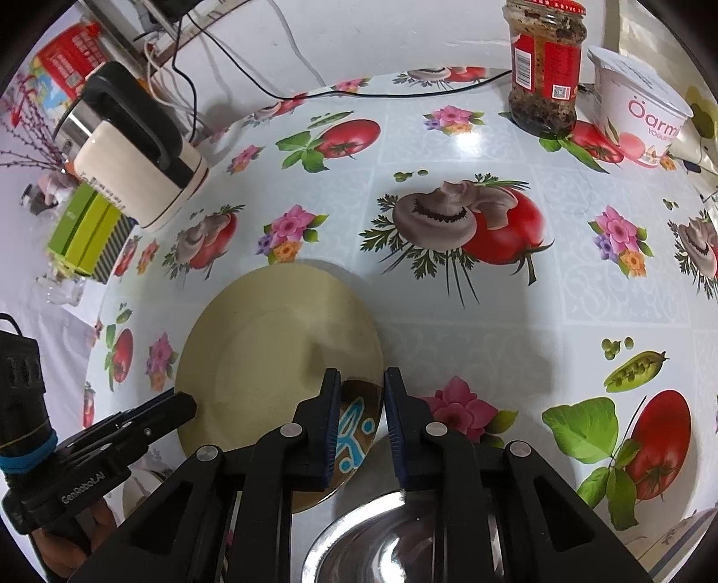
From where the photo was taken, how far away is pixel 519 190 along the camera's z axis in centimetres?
15.6

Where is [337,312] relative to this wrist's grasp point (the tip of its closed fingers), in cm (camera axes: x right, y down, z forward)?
(-1.2, -3.2, 1.8)

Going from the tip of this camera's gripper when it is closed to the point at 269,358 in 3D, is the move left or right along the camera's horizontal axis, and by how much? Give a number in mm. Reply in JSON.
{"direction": "left", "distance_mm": 55}

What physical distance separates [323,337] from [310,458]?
0.276 feet

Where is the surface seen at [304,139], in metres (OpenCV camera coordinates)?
(-0.058, -0.179, 0.256)

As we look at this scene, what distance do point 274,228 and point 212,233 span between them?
8.4 centimetres

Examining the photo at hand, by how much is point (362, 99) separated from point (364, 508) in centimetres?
36.4

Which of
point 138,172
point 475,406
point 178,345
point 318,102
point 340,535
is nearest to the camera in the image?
point 340,535

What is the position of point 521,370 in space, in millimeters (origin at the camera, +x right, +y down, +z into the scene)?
(82, 33, 119)

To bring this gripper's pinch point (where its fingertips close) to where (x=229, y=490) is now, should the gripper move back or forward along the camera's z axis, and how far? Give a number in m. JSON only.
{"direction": "back", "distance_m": 0.070}

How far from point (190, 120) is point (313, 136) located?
1.419 feet

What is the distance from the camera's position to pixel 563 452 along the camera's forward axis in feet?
0.311

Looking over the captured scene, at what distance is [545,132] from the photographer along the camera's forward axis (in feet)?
0.522

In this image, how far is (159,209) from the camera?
28.3 centimetres

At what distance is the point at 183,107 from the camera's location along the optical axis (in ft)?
1.302

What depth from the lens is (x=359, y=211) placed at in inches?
7.44

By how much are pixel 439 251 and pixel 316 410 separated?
11.5 centimetres

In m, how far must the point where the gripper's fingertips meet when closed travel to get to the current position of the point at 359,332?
0.024

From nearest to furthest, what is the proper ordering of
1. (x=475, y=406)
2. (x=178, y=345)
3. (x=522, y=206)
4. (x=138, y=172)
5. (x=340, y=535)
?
(x=340, y=535) → (x=475, y=406) → (x=522, y=206) → (x=178, y=345) → (x=138, y=172)

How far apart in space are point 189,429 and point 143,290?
21.6cm

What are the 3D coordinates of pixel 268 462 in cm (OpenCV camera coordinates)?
(-2.4, 4.2, 6.2)

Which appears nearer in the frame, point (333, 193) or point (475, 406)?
point (475, 406)

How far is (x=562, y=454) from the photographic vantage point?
9.4 cm

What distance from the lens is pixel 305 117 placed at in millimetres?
280

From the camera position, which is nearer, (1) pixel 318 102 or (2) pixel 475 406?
(2) pixel 475 406

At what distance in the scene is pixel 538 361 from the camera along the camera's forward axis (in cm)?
11.7
